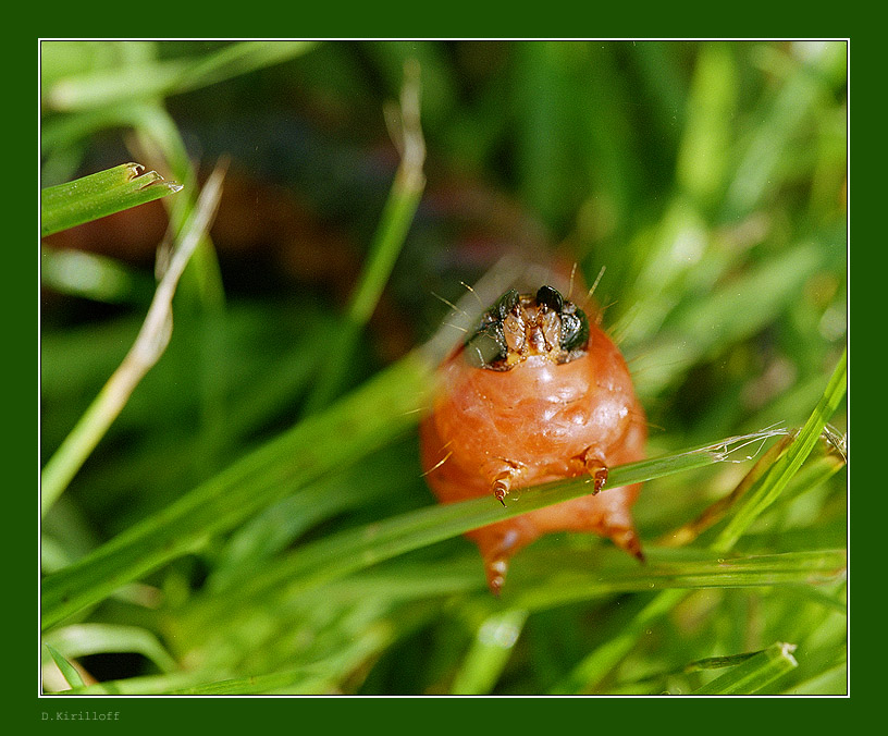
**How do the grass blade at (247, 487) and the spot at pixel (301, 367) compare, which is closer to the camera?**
The grass blade at (247, 487)

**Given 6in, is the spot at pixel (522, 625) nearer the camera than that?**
Yep

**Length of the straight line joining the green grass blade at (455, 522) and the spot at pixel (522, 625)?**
~0.9in

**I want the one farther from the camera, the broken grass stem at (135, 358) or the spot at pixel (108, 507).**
The spot at pixel (108, 507)

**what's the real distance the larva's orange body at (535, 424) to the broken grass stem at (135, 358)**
~1.2in

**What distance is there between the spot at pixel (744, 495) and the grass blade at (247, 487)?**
~1.2in

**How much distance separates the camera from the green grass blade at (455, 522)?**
~2.7in

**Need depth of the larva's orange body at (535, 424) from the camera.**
~2.5in

